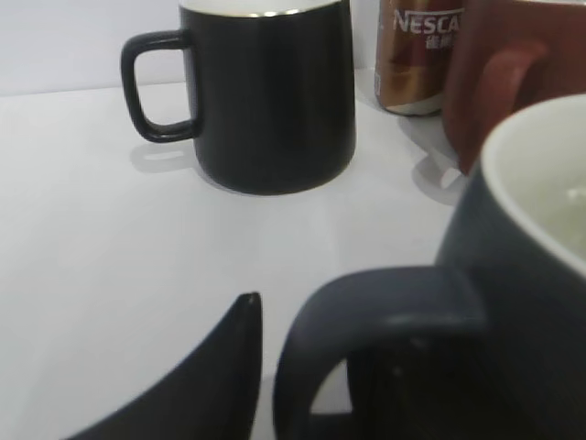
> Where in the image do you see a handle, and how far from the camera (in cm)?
<375, 302>, 8.2 cm
